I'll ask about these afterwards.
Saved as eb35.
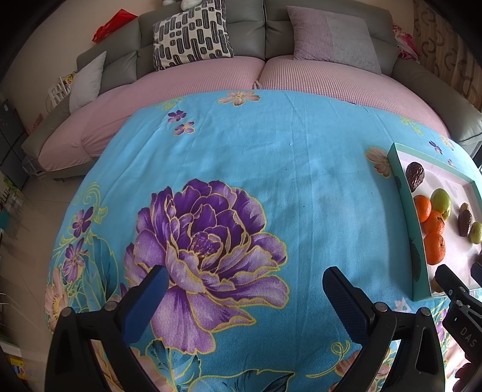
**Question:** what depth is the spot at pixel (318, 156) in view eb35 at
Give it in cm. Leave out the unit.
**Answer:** 24.0

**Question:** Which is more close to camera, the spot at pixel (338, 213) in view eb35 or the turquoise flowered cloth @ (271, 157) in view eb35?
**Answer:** spot at pixel (338, 213) in view eb35

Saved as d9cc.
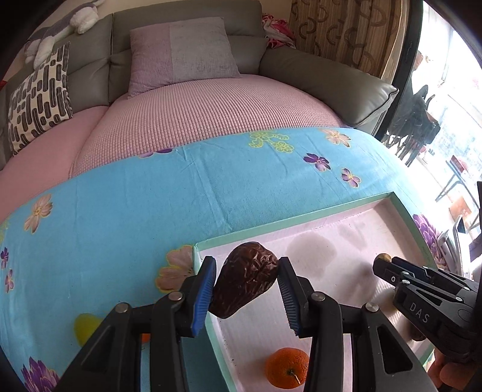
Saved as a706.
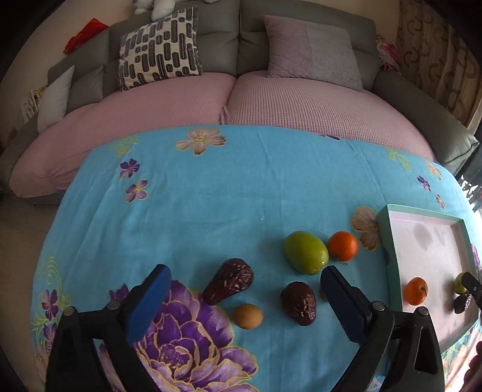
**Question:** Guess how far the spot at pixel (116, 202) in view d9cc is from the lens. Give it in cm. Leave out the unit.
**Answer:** 20.0

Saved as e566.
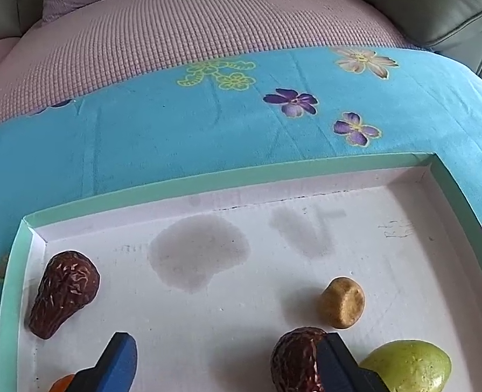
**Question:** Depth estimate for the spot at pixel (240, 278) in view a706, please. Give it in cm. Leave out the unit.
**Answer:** 16.5

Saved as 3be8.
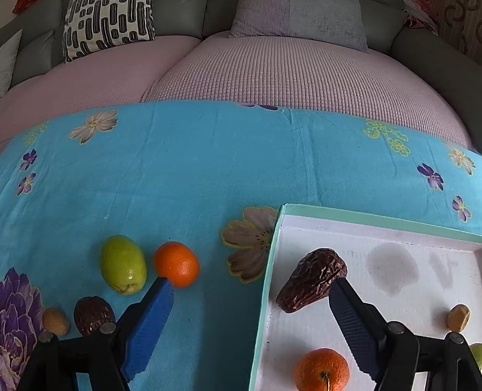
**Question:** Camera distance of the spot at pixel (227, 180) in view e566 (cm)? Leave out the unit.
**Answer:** 20.5

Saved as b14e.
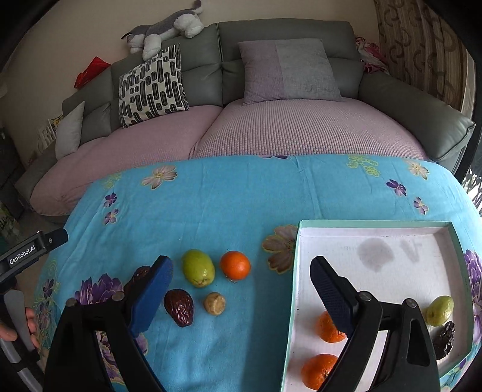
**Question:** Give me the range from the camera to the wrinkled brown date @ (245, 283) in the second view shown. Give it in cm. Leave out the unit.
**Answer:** 10.4

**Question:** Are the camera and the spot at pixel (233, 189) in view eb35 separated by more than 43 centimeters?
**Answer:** No.

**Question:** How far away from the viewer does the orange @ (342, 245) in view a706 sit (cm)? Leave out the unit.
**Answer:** 17.8

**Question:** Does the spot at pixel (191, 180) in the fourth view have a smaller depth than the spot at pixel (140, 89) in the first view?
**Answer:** Yes.

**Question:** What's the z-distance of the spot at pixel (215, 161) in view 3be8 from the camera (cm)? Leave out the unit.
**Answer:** 25.3

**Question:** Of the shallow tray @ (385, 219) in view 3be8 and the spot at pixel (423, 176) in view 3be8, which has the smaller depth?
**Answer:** shallow tray @ (385, 219) in view 3be8

